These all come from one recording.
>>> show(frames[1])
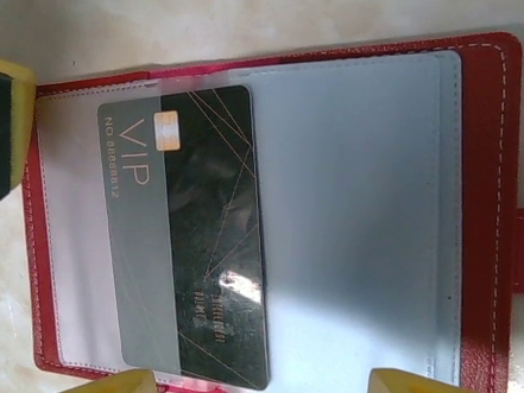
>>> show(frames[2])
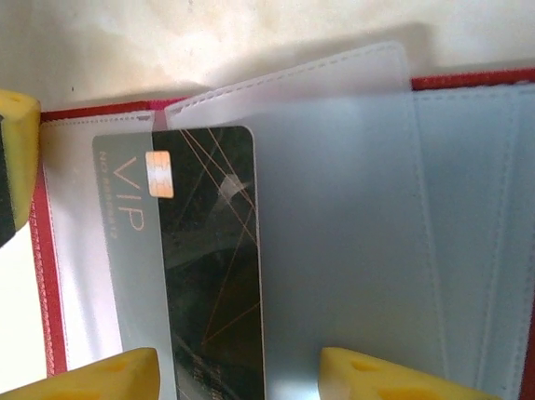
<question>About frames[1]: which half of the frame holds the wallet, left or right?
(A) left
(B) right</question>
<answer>B</answer>
